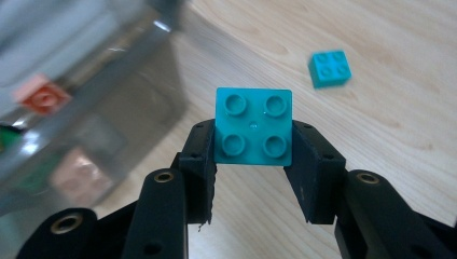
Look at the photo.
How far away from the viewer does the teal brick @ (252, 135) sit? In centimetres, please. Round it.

10

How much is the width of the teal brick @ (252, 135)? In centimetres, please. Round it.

3

